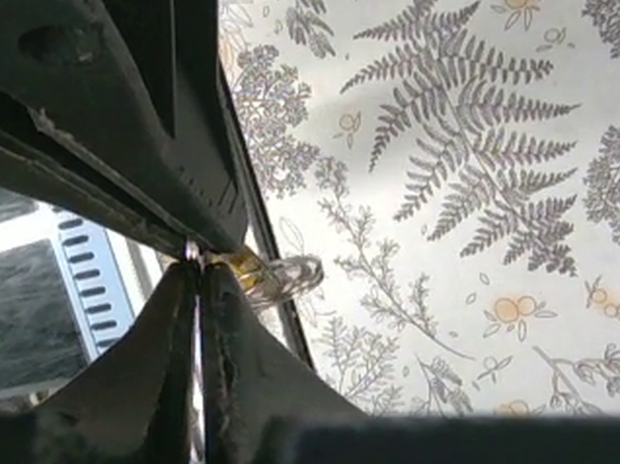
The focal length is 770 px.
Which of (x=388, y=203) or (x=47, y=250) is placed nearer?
(x=388, y=203)

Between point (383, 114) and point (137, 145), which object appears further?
point (383, 114)

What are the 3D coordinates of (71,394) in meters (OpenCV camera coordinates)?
(-0.026, 0.018, 0.081)

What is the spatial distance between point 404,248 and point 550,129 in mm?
93

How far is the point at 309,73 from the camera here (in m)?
0.396

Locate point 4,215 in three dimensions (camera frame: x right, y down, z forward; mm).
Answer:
(-191, -10, 460)

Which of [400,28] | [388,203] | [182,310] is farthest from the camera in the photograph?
[388,203]

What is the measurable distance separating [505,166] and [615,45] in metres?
0.073

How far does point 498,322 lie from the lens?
16.16 inches

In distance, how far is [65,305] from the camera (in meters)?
0.467

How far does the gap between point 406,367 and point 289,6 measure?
0.663ft

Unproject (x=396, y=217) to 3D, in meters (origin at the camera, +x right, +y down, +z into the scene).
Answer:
(0.044, -0.008, 0.407)

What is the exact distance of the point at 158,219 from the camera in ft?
0.421

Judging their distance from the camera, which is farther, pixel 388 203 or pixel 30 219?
pixel 30 219

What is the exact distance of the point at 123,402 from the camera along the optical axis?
0.262ft

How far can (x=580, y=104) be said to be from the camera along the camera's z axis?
0.374 meters

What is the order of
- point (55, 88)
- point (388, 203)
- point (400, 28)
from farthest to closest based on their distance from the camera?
point (388, 203), point (400, 28), point (55, 88)

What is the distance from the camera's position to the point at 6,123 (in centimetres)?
9.1

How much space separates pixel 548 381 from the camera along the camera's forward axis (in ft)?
1.354

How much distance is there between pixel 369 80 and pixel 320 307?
126 millimetres

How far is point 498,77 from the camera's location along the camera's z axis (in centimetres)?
37.8

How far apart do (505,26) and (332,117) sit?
0.094 meters

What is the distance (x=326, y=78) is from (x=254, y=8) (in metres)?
0.053
